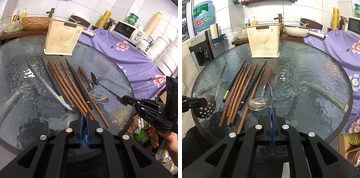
Is the purple flowered cloth located at [126, 57] out past 0.46 m from the camera?

yes

Between the wooden-handled spoon located at [99, 98] and the spot at pixel [42, 132], which is nearer the lens?

the spot at pixel [42, 132]

From this vantage point, how far off is the spot at pixel [104, 138]? Measure in metres.

0.065 m

What is the distance between the purple flowered cloth located at [126, 57] and the microwave located at [126, 30], measured point to point? Measure in metres.

0.481 m

depth of the microwave located at [126, 30]
Measure in metres.

0.868 m

Quick one: depth of the spot at pixel [103, 52]? Measure in metres.

0.840 m

What's the depth of the spot at pixel [31, 55] in this frame? Measure in metres.

0.265 m

